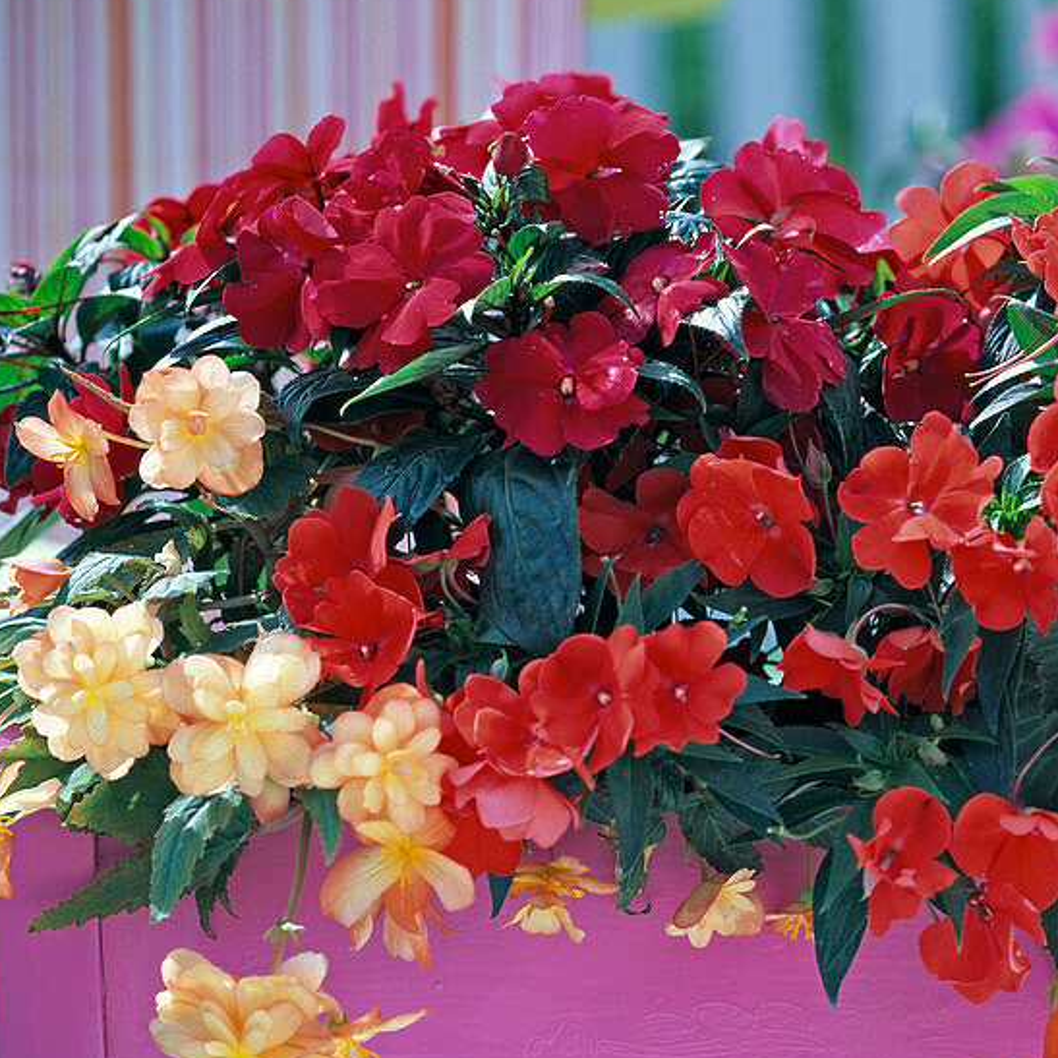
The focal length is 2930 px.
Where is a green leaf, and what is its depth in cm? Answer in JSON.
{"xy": [529, 548], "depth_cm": 100.6}
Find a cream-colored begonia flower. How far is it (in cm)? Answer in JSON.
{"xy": [250, 1035], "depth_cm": 99.8}
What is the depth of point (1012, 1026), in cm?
108.1
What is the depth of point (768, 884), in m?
1.057
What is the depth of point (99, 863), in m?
1.063
